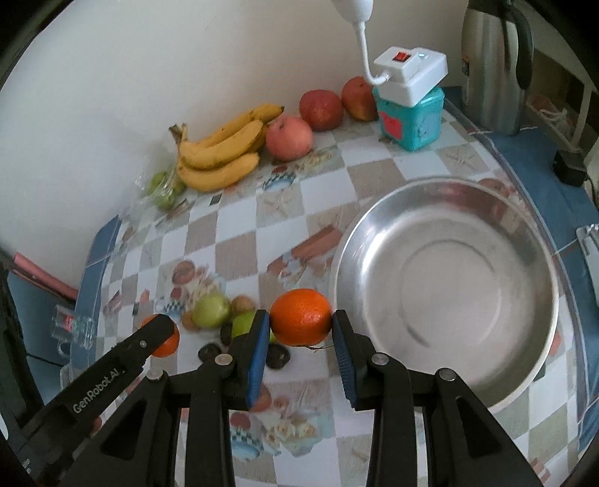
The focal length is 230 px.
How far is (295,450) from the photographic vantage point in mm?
164

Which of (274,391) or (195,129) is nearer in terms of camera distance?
(274,391)

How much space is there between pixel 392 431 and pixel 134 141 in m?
0.615

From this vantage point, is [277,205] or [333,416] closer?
[333,416]

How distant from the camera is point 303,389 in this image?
0.193m

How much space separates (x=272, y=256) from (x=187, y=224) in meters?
0.189

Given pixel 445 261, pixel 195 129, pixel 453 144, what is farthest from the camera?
pixel 195 129

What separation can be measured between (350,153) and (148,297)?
15.55 inches

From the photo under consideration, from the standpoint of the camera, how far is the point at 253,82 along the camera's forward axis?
0.327 m

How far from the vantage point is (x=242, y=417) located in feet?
0.642

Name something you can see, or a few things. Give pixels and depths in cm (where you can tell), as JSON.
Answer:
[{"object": "steel flask", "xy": [490, 64]}, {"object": "steel bowl", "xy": [445, 270], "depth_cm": 19.2}]

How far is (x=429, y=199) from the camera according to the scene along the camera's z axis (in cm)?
21.1

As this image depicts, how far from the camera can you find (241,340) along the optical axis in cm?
9.4

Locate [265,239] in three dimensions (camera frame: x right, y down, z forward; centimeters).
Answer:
(-4.1, -2.2, 28.2)

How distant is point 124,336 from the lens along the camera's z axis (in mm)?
314

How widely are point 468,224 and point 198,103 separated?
48.9 cm

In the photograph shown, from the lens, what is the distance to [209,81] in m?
0.312

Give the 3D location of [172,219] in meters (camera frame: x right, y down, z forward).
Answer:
(-0.240, -0.073, 0.387)
